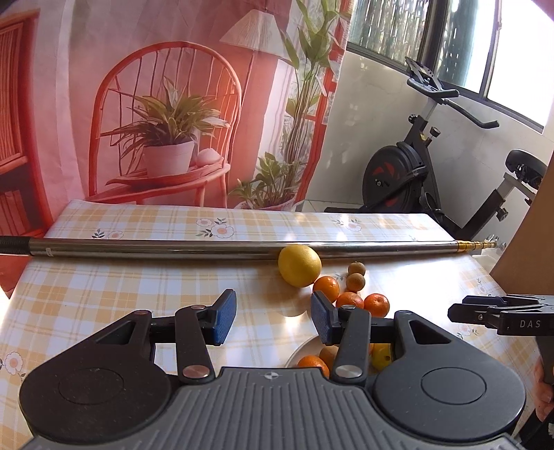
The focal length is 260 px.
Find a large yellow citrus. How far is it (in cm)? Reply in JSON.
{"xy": [298, 261], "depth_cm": 32.9}
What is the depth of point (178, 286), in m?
0.31
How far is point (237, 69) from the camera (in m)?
0.57
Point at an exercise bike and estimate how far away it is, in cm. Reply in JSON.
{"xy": [399, 177], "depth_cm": 122.6}
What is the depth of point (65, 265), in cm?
28.6
